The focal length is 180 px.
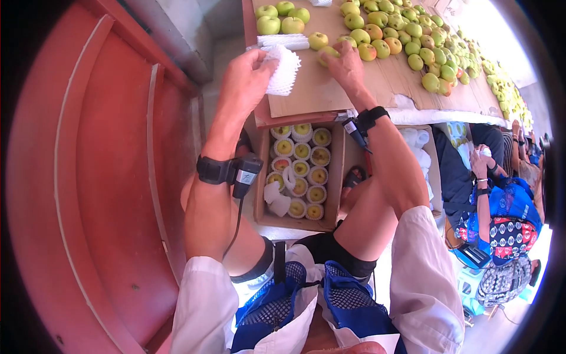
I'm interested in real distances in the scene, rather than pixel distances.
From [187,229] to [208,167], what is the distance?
0.371 feet

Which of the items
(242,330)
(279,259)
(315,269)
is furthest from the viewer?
(279,259)

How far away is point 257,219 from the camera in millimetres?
574

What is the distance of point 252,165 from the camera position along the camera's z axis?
0.811ft

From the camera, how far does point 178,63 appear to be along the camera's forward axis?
1.784 ft

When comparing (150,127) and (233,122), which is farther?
(150,127)

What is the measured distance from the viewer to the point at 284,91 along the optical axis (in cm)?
27.3

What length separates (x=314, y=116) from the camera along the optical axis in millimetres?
405

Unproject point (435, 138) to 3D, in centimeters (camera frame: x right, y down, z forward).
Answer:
(65.8, -19.3, 54.4)

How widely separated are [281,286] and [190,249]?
197 mm

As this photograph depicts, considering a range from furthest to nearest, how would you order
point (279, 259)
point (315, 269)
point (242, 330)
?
point (279, 259)
point (315, 269)
point (242, 330)

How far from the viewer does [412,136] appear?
1.888 feet

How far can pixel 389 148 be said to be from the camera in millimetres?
268

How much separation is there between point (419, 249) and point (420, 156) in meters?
0.56

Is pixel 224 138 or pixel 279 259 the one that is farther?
pixel 279 259

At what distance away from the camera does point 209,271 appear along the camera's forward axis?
0.26 metres

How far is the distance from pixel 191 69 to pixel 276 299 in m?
0.91

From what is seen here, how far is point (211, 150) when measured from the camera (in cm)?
22.3

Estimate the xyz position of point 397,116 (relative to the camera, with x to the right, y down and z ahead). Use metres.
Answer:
(0.311, -0.178, 0.386)

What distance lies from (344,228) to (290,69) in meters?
0.38

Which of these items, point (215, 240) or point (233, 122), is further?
point (215, 240)

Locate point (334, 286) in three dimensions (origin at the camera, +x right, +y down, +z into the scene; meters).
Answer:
(0.099, 0.189, 0.284)

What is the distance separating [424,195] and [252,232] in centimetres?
39.5
